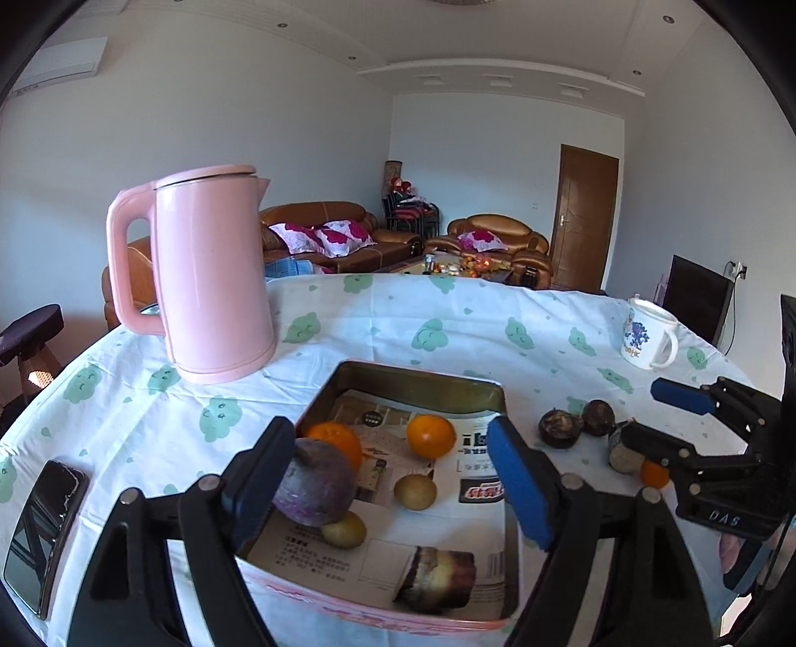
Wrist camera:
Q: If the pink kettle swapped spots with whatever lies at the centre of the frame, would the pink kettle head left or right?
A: right
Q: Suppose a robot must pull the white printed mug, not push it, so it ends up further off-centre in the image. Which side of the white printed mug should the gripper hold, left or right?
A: right
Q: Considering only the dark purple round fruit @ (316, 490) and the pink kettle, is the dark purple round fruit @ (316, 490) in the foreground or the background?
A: the foreground
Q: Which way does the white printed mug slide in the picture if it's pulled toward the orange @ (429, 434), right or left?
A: left
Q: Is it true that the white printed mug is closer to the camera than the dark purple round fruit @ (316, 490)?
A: no
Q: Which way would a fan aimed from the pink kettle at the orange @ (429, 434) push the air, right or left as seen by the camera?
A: right
